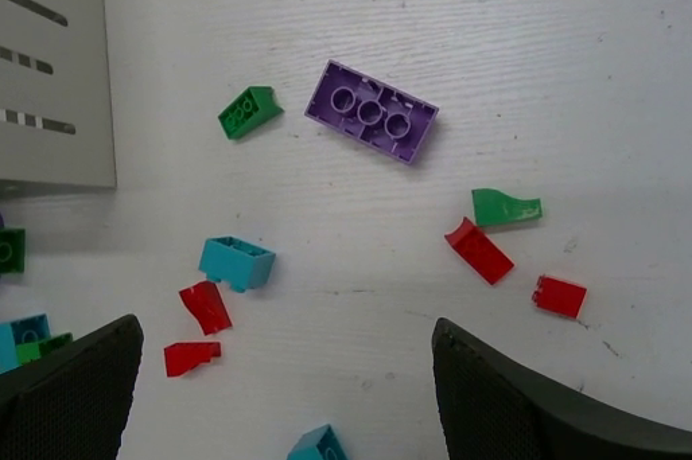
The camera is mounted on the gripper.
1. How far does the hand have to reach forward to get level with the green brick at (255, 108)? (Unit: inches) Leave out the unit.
7.0
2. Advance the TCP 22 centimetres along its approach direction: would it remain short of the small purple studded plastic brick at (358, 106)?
No
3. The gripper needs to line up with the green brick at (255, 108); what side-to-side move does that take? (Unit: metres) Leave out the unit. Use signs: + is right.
-0.025
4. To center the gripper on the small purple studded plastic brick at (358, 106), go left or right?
right
